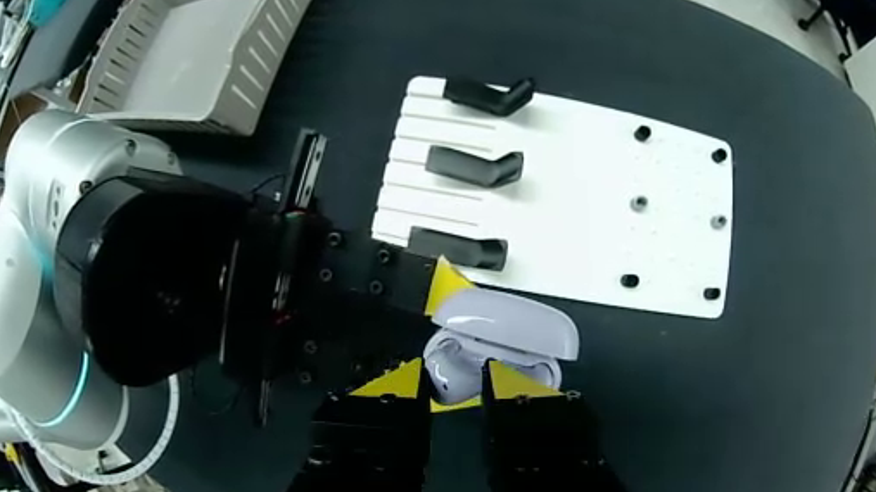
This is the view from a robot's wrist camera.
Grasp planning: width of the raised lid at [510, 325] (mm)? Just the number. 16
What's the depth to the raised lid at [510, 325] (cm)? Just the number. 10.8
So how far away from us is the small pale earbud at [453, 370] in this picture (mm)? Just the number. 109
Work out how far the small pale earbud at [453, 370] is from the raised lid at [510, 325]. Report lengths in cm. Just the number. 2.3
